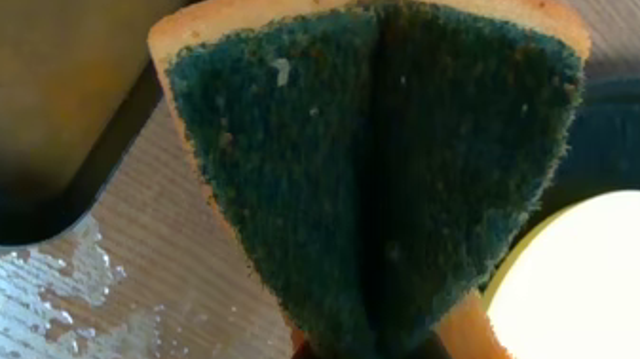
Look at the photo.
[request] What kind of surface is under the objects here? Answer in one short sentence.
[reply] It is a brownish surface with a streaky, wood-like grain.
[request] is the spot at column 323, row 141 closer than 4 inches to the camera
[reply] Yes.
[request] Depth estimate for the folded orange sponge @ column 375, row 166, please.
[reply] Approximately 3.3 inches.
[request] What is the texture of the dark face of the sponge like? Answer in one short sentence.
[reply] It looks rough and fibrous, with small pale specks stuck to it.
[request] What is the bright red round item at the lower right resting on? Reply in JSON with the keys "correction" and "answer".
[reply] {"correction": "The round item at the lower right is white with a yellowish edge, not bright red.", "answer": "It seems to be on or beside something dark."}
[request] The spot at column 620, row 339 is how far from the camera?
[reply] Approximately 13.9 inches.
